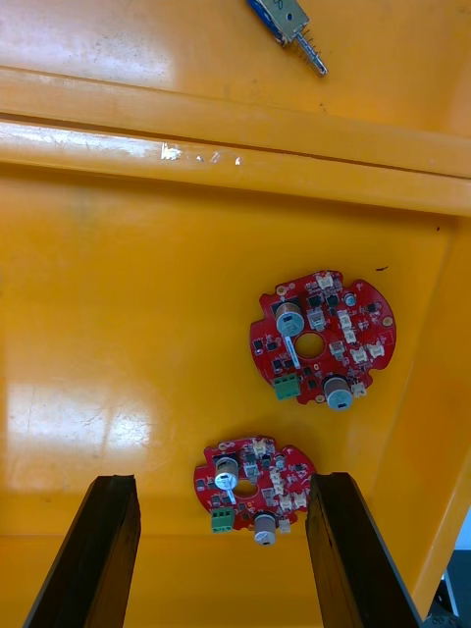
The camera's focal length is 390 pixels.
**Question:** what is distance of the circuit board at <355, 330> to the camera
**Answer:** Maybe 24.0 centimetres.

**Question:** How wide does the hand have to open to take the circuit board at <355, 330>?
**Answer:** Looks like 9.1 centimetres.

